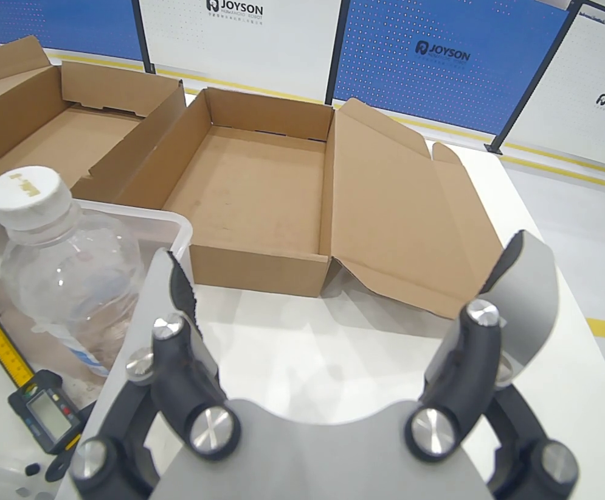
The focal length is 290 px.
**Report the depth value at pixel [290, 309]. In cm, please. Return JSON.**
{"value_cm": 30.8}

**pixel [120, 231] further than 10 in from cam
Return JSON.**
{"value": false}

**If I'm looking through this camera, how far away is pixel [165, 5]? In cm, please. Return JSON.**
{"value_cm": 199.1}

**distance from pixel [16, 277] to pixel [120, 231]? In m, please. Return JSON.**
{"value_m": 0.052}

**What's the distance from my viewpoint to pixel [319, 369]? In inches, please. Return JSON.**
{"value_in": 10.7}

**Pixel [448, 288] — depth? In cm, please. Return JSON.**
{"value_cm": 31.3}

